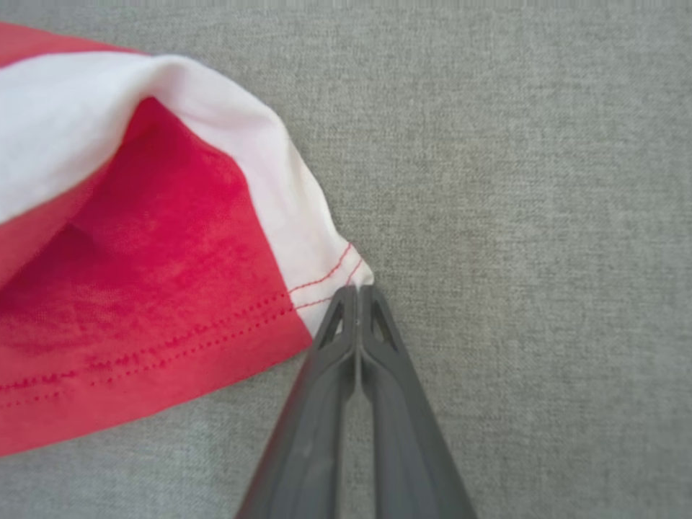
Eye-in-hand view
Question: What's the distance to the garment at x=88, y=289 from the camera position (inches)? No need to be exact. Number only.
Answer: 4

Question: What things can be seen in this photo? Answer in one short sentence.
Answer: A red and white piece of cloth, a dark two-fingered gripper and a grey fabric-like surface are in view.

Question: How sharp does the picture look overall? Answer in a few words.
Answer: Slightly soft and blurry

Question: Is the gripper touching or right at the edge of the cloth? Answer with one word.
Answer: Yes

